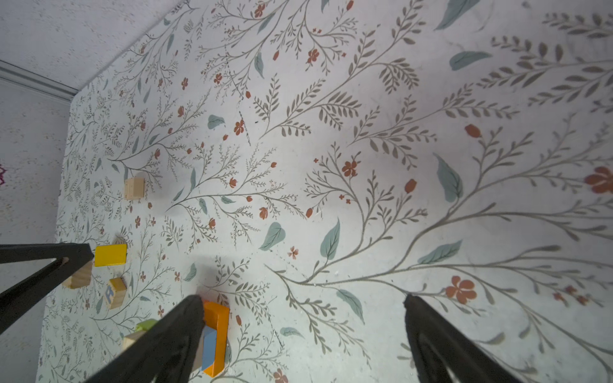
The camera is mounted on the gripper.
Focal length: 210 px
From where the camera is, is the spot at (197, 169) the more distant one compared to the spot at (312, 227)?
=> Yes.
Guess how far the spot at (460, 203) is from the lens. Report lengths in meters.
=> The camera sees the spot at (460, 203) at a depth of 0.141 m.
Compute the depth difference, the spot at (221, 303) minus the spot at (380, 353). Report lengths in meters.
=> In this image, the spot at (221, 303) is behind the spot at (380, 353) by roughly 0.079 m.
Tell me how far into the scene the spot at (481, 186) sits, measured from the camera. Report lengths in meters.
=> Judging by eye, the spot at (481, 186) is 0.137 m from the camera.
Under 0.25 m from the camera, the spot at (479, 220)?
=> Yes.
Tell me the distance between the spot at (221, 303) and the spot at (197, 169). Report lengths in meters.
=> Going straight from the spot at (221, 303) to the spot at (197, 169) covers 0.155 m.
